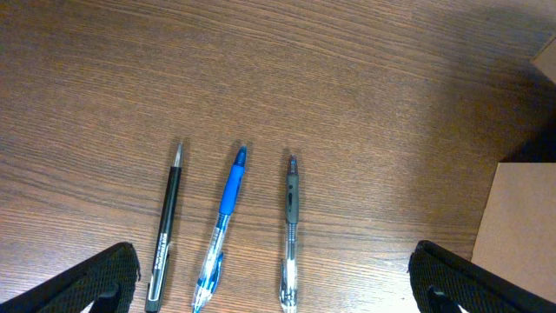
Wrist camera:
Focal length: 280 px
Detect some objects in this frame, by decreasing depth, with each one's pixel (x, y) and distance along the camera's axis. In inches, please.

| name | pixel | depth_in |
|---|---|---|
| dark gray pen | [288, 285] | 9.2 |
| blue pen | [208, 279] | 8.9 |
| black pen | [161, 261] | 8.7 |
| cardboard box | [516, 239] | 8.7 |

